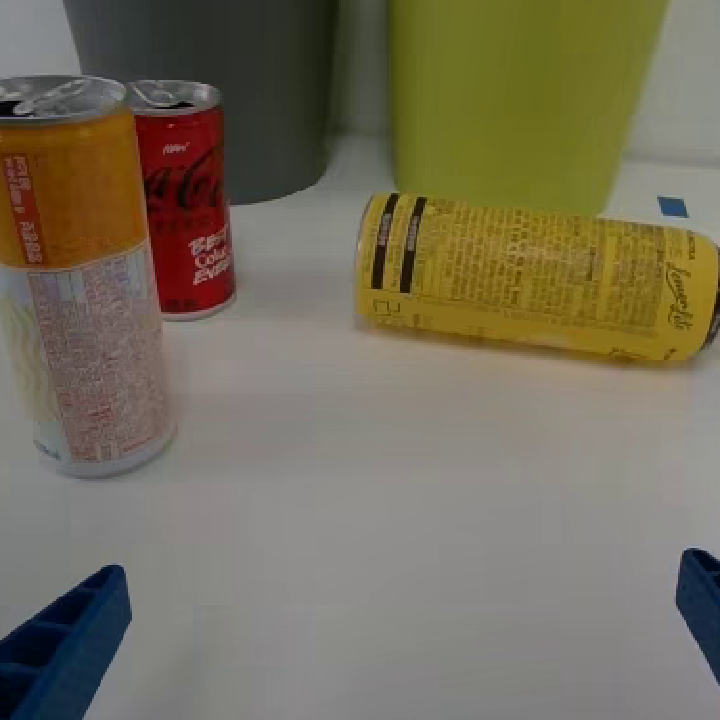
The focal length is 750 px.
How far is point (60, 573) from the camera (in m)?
0.242
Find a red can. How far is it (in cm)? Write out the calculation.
Location: (190, 198)
Edges: (173, 81), (206, 313)
Size in the image = √((206 − 173)² + (313 − 81)²) = 234 px
Physical size ≈ 11.0 cm
Depth = focal length × physical size ÷ size in the image = 750 × 11.0 ÷ 234 = 35.3 cm
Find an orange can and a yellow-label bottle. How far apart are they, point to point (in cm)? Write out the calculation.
Orange can: at (67, 274), depth ≈ 23.1 cm
Yellow-label bottle: at (550, 278), depth ≈ 33.4 cm
Difference in the image plane ≈ 16.9 cm
Depth difference = 33.4 − 23.1 = 10.3 cm
Distance = √(difference in the image plane² + depth difference²) = √(16.9² + 10.3²) = 19.8 cm
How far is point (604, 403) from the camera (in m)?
0.337
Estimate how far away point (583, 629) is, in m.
0.235
